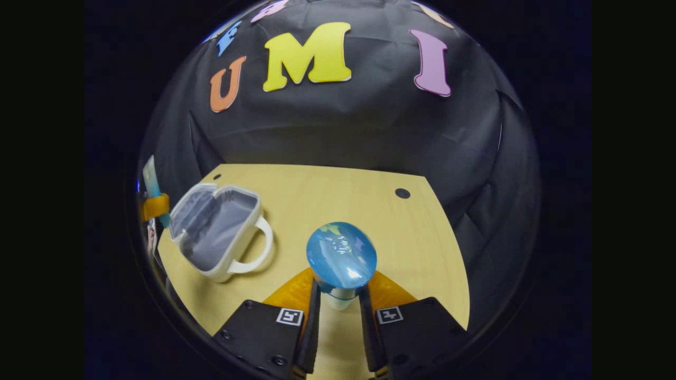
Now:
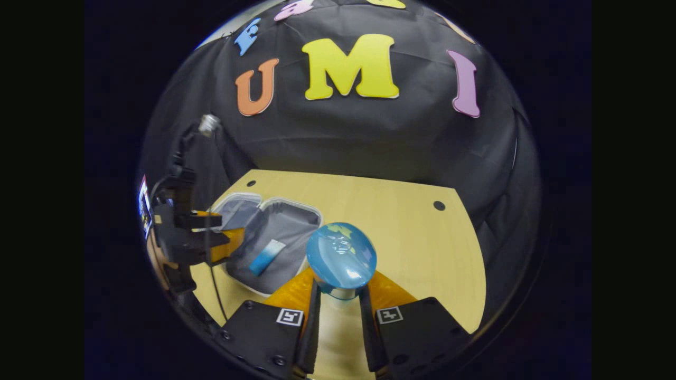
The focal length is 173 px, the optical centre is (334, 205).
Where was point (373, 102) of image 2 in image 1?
[325, 87]
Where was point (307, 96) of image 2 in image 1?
[265, 88]
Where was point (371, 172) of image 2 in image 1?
[330, 160]
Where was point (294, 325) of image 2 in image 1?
on the gripper
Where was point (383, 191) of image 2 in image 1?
[340, 178]
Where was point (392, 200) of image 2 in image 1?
[348, 187]
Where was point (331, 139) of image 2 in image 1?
[287, 128]
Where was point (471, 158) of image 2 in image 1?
[441, 141]
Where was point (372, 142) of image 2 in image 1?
[328, 128]
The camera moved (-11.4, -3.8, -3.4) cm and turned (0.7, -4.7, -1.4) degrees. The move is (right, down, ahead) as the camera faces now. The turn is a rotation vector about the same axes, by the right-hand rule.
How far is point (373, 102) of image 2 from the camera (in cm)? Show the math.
In image 1: (325, 87)
Lens distortion: too large to triangulate
Estimated depth ≈ 50.0 cm
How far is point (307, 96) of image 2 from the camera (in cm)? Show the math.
In image 1: (265, 88)
Lens distortion: too large to triangulate
Estimated depth ≈ 55.6 cm
